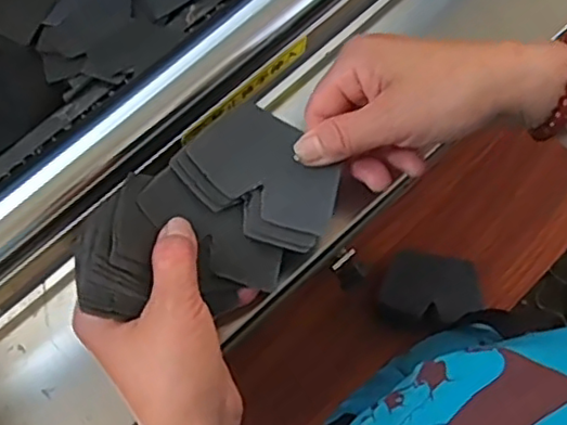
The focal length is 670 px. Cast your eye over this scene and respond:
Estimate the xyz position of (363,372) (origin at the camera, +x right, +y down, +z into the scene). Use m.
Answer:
(0.071, 0.142, 0.604)

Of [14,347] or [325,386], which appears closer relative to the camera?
[14,347]

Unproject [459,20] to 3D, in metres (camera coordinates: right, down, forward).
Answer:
(0.124, -0.136, 0.485)

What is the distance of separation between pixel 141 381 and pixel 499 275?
389 mm

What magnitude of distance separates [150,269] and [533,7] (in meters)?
0.319

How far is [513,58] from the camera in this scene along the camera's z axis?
1.078ft

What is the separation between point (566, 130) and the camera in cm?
34.8

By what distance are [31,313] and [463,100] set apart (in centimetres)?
27.0

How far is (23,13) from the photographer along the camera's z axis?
0.511 meters

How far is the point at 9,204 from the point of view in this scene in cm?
37.6

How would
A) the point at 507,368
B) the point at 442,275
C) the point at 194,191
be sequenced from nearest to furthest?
the point at 507,368
the point at 194,191
the point at 442,275

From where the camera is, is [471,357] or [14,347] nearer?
[471,357]

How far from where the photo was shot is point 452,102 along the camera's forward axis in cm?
33.6

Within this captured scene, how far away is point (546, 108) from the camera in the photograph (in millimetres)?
334

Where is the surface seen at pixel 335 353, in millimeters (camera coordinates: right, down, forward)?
(47, 128, 612)

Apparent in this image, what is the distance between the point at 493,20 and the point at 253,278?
25.9 cm

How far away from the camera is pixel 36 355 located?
387 mm

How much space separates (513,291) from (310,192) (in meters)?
0.313

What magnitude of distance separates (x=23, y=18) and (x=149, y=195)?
24.7cm

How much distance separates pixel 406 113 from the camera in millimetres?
343

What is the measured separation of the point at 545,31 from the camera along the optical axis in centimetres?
46.6

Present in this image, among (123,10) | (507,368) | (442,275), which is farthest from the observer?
(442,275)
